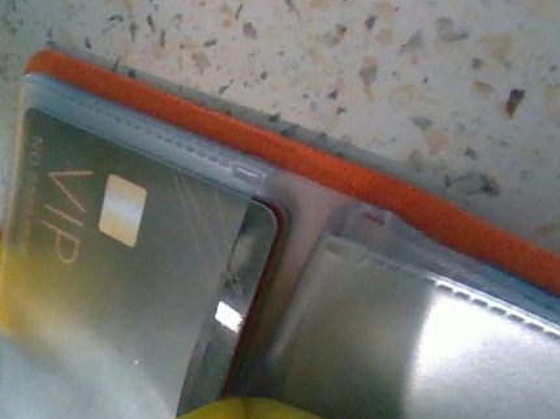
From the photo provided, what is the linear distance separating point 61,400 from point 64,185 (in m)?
0.05

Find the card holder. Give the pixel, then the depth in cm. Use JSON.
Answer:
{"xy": [370, 178], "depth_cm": 7.9}

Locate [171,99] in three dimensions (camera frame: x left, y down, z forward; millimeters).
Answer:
(19, -19, 89)

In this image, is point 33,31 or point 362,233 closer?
point 362,233

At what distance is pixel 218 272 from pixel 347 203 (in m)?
0.03

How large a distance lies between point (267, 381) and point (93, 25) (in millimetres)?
73

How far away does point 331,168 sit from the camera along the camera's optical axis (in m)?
0.08

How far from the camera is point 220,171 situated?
0.276 feet

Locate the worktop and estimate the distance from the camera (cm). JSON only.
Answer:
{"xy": [552, 9], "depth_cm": 6.8}

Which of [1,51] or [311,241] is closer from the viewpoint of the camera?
[311,241]

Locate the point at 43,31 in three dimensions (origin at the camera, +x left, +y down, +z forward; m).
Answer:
(0.046, -0.035, 0.098)

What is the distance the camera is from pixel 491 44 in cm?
7.2

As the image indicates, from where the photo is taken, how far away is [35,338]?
0.11m

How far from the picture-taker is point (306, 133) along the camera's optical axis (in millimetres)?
83

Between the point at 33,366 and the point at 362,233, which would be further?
the point at 33,366

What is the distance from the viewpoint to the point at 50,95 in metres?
0.10

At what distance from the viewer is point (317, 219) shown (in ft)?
0.27

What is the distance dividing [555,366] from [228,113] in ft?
0.20

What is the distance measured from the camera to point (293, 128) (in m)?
0.08
